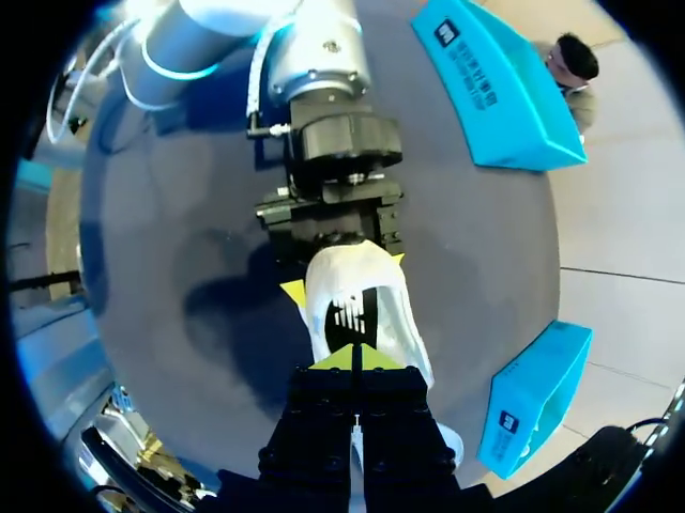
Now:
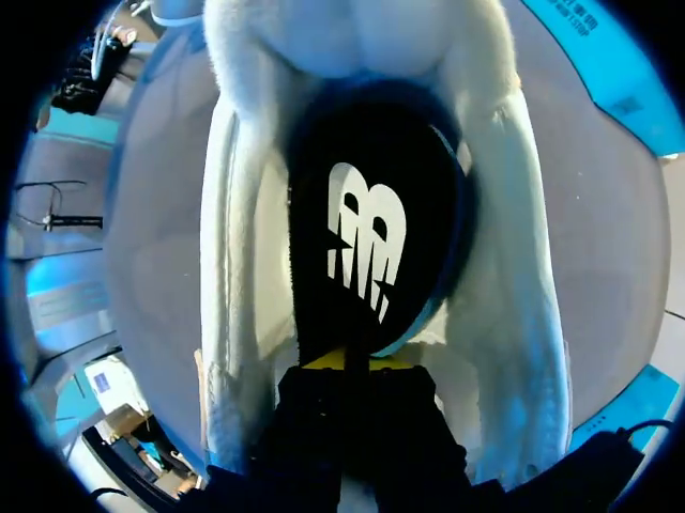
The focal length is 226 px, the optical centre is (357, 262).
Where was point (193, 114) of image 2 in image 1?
[187, 215]
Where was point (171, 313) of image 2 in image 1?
[206, 368]
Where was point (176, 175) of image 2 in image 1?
[188, 269]
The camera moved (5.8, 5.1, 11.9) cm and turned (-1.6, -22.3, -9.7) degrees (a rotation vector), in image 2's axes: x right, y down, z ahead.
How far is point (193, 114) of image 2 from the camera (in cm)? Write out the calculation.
In image 1: (187, 215)
Lens distortion: too large to triangulate
Depth ≈ 12.8 cm
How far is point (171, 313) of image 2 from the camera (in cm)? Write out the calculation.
In image 1: (206, 368)
Lens distortion: too large to triangulate
Depth ≈ 14.9 cm
